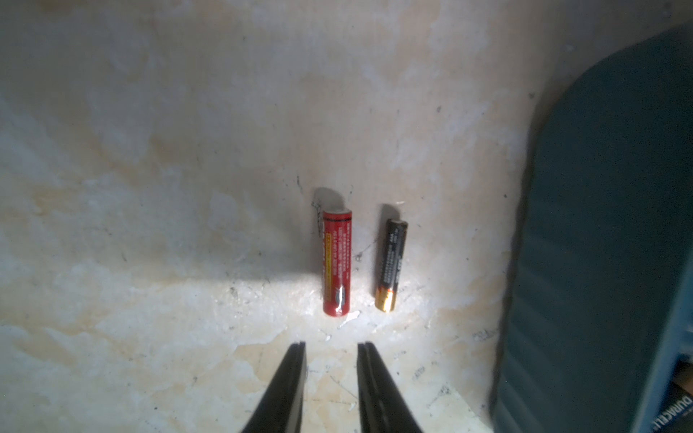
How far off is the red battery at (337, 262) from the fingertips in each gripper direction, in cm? 0.0 to the left, 2.2 up, 2.6 forward
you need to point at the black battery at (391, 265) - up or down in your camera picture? up
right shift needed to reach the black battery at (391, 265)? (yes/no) Yes.
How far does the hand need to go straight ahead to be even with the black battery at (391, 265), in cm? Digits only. 3.1
